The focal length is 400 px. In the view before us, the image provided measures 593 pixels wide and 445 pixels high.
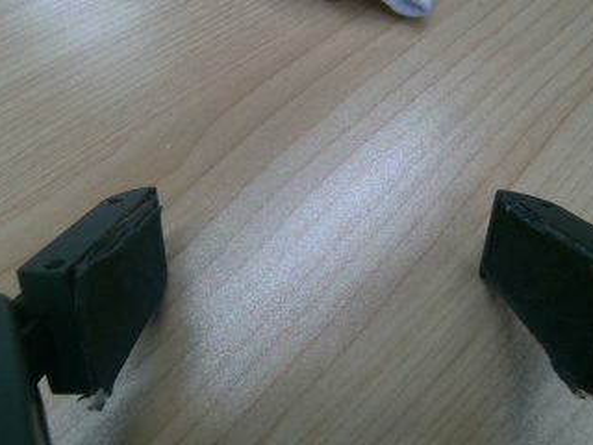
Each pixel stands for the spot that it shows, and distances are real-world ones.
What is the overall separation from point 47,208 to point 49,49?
6.1 centimetres

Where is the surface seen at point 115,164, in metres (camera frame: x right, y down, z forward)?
(-0.051, -0.017, 0.114)

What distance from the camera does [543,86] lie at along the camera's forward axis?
12.9 centimetres

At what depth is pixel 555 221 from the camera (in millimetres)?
74

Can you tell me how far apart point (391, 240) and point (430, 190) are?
20mm

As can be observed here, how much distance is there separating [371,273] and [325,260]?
1.2 centimetres

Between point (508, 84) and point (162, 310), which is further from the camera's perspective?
point (508, 84)

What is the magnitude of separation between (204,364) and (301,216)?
0.144 feet

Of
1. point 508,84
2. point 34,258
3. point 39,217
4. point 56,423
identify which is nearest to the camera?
point 34,258

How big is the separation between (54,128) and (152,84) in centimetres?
3.2

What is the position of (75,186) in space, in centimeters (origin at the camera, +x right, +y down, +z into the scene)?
(-6.1, -1.0, 11.0)

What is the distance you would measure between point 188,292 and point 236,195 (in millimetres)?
29

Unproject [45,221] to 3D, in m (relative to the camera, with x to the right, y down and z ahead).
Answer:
(-0.067, 0.000, 0.106)

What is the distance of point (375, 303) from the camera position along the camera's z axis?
0.323 ft

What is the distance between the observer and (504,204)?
8.2 centimetres

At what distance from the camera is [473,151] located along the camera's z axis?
11.8cm

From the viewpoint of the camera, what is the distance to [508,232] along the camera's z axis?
0.081 meters

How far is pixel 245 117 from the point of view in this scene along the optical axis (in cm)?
12.2

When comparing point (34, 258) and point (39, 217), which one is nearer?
point (34, 258)

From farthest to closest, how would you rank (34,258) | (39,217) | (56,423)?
1. (39,217)
2. (56,423)
3. (34,258)

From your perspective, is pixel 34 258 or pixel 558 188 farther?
pixel 558 188

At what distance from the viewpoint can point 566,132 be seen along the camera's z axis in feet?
0.397

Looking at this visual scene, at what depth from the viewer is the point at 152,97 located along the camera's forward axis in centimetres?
12.4
